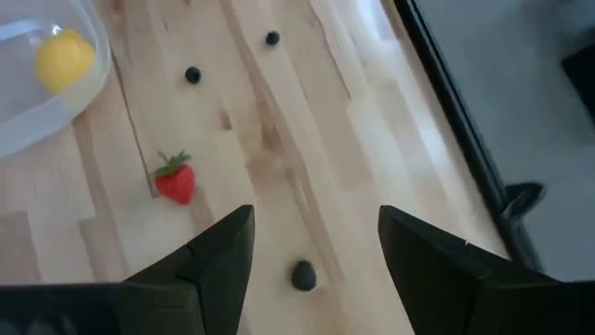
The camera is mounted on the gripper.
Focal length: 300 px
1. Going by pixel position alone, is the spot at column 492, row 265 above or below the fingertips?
below
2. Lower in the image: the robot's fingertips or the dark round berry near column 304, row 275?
the dark round berry near column 304, row 275
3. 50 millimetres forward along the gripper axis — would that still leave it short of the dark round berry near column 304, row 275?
yes
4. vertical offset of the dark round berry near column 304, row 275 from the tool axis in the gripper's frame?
down by 136 millimetres
